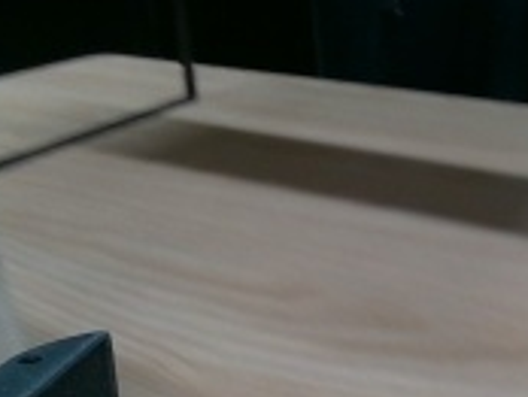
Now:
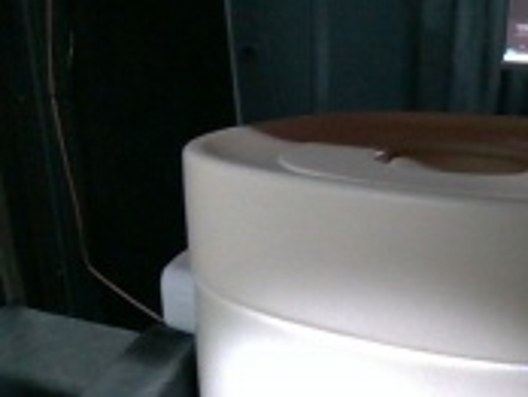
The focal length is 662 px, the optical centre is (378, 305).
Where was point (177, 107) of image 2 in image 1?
out of view
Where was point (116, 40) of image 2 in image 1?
out of view
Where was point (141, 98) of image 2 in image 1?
out of view
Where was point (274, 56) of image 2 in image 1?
out of view
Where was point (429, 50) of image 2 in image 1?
out of view
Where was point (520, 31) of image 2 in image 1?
out of view
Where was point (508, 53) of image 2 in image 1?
out of view
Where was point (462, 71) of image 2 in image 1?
out of view
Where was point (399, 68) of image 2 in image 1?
out of view
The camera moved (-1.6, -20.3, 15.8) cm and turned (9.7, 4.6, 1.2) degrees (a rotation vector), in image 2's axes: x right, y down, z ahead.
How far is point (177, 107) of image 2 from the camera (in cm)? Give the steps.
In image 1: out of view, so can't triangulate
Depth by eye: about 117.9 cm
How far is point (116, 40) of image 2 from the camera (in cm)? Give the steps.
In image 1: out of view, so can't triangulate
Depth by eye: about 116.0 cm
